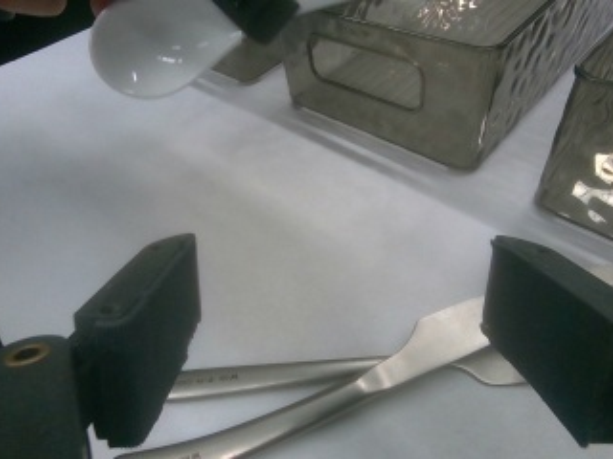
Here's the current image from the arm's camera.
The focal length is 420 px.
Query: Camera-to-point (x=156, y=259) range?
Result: ~3.3 inches.
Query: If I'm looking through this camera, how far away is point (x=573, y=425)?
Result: ~3.0 inches.
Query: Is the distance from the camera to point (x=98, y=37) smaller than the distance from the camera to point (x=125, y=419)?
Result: No.
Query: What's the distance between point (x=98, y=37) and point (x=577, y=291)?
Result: ~7.8 inches.
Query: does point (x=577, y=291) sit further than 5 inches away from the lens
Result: No.
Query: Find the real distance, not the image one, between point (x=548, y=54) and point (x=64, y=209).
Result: ~12.5 inches.
